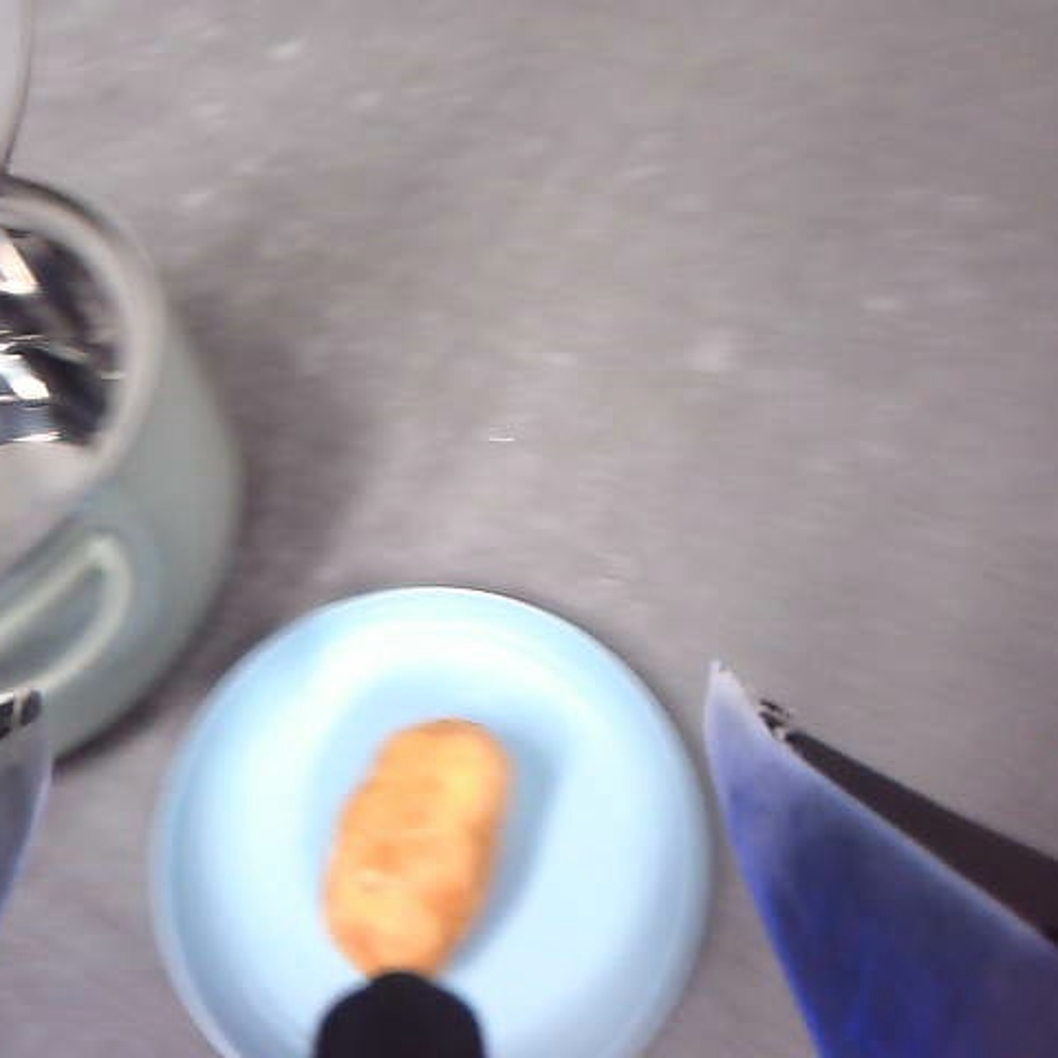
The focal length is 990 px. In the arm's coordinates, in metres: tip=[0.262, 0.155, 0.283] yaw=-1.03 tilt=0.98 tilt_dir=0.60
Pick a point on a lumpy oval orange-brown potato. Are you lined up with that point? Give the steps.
Lumpy oval orange-brown potato: at (417, 832)
Where the gripper would land if lowered straight down: (445, 1027)
Offset right in the image ≈ -0.006 m
Offset up in the image ≈ 0.050 m
Image right, in the arm's axes = (cos(yaw), sin(yaw)) = (cos(-1.03), sin(-1.03)) = (0.515, -0.857)
Image up, in the arm's axes = (-sin(yaw), cos(yaw)) = (0.857, 0.515)
Move = offset right × image right + offset up × image up = -0.006 × (0.515, -0.857) + 0.050 × (0.857, 0.515) = (0.040, 0.031) m
New position = tip + move = (0.262, 0.155) + (0.040, 0.031) = (0.302, 0.186) m
Distance to move = √(0.040² + 0.031²) = 0.051 m
Lined up (within 0.02 m)? 0.051 ≥ 0.02, so no
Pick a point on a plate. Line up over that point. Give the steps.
Plate: at (574, 964)
Where the gripper would land if lowered straight down: (445, 1027)
Offset right in the image ≈ 0.047 m
Offset up in the image ≈ 0.020 m
Image right, in the arm's axes = (cos(yaw), sin(yaw)) = (cos(-1.03), sin(-1.03)) = (0.515, -0.857)
Image up, in the arm's axes = (-sin(yaw), cos(yaw)) = (0.857, 0.515)
Move = offset right × image right + offset up × image up = 0.047 × (0.515, -0.857) + 0.020 × (0.857, 0.515) = (0.041, -0.030) m
New position = tip + move = (0.262, 0.155) + (0.041, -0.030) = (0.303, 0.125) m
Distance to move = √(0.041² + (-0.030)²) = 0.051 m
Lined up before the move (within 0.02 m)? 0.051 ≥ 0.02, so no
